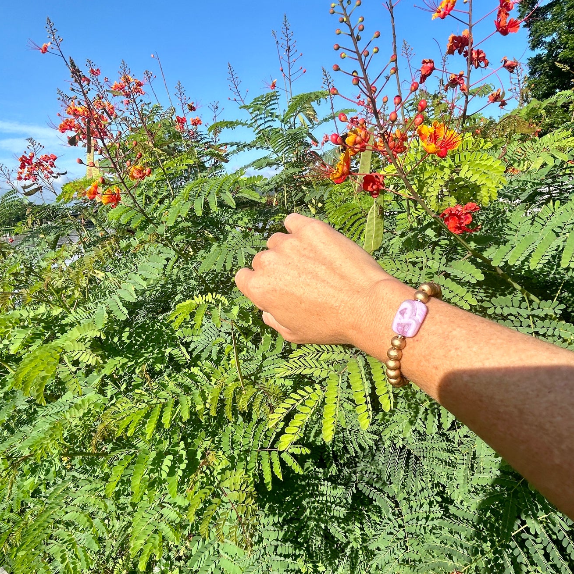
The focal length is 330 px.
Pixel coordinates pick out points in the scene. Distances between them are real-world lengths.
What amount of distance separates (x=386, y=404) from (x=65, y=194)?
2517mm

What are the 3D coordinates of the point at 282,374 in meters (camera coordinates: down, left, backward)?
(0.31, 0.01, -1.20)

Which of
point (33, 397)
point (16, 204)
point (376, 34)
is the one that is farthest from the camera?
point (16, 204)

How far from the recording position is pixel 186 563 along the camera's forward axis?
6.92 ft

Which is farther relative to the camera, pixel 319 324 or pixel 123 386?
pixel 123 386

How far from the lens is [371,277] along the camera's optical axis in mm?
904

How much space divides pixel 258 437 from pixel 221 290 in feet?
2.86

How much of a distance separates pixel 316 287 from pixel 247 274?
26 cm

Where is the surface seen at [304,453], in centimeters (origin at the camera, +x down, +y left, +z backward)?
(80, -9, -163)

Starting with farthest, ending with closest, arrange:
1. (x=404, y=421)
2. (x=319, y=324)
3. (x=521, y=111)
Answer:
(x=521, y=111) > (x=404, y=421) > (x=319, y=324)

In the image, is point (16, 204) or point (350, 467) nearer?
point (350, 467)

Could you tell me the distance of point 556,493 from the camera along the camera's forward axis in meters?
0.54

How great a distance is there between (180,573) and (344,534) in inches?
42.3

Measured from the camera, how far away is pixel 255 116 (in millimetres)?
2585

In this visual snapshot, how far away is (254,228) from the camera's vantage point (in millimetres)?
2203

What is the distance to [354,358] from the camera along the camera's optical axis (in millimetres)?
1171

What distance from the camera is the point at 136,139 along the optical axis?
2.58 metres

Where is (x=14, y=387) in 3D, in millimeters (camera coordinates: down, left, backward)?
(474, 1280, -1600)

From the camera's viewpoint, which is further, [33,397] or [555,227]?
[33,397]

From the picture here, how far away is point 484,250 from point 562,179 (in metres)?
0.73

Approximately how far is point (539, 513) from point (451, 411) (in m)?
1.23

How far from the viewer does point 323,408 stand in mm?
1164

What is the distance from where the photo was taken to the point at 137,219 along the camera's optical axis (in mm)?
1881
